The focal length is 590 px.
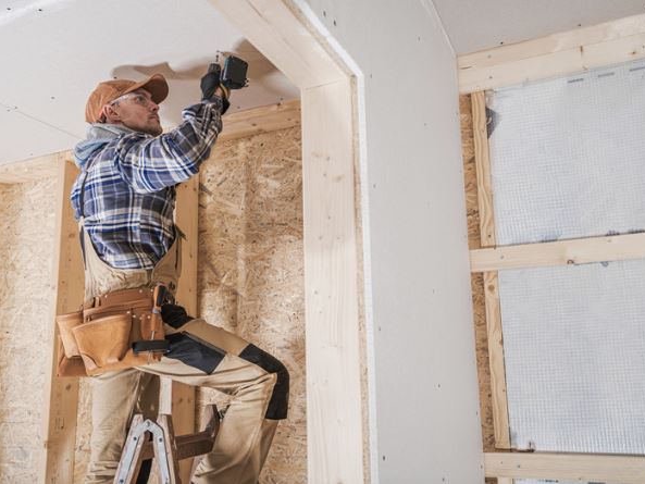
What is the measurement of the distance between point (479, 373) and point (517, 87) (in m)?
1.21

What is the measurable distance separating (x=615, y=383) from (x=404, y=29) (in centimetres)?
148

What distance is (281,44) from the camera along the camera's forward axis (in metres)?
1.42

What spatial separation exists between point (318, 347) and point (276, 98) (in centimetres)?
154

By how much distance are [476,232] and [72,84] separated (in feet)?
5.91

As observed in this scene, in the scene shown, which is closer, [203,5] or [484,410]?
[203,5]

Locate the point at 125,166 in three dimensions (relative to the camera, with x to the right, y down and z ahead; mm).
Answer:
(-608, -232, 1807)

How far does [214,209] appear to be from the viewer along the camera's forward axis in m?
2.99

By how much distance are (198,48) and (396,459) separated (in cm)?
159

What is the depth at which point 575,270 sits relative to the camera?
2291 millimetres

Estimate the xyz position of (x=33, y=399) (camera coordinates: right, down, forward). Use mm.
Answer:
(-1618, 882, 3263)

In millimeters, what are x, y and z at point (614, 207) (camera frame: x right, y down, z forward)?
(1117, -133, 2276)

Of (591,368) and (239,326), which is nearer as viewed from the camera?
(591,368)

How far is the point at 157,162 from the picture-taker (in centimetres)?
174

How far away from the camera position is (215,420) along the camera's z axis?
2.10 meters

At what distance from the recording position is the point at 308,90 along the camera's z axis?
1.64 meters

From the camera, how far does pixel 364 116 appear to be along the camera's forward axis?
1562 millimetres

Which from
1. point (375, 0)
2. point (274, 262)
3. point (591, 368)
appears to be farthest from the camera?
point (274, 262)

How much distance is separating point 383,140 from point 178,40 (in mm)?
945

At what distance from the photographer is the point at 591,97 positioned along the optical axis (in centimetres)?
238

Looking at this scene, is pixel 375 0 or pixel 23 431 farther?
pixel 23 431

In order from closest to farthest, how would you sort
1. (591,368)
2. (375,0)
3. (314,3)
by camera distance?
1. (314,3)
2. (375,0)
3. (591,368)

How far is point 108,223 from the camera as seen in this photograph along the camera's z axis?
190 cm
